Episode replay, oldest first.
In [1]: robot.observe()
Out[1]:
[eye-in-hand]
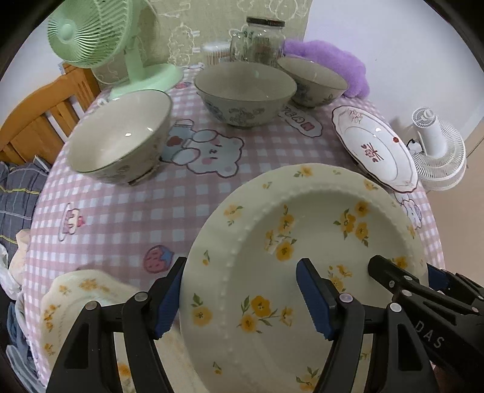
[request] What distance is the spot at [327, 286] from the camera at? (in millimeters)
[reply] about 83 millimeters
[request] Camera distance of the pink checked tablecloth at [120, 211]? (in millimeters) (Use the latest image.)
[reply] about 174 millimeters
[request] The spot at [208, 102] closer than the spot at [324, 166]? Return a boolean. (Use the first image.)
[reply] false
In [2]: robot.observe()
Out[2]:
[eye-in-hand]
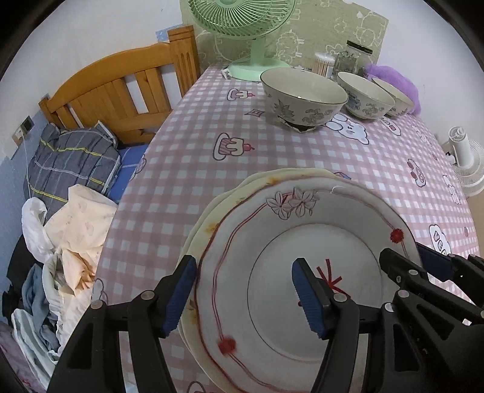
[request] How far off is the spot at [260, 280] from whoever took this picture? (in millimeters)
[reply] about 125 millimeters
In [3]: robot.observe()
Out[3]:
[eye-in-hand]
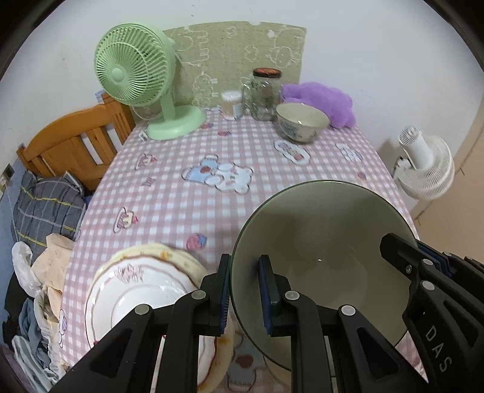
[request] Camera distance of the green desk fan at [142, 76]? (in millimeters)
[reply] about 237 millimeters
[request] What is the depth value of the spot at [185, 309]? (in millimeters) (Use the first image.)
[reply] about 87 millimeters
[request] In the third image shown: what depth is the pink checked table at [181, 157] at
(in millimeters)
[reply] about 372 millimeters
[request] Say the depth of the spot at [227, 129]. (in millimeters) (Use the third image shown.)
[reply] about 430 millimeters
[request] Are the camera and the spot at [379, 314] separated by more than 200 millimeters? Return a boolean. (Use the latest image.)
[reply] false
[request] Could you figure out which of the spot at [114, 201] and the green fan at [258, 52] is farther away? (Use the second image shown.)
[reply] the spot at [114, 201]
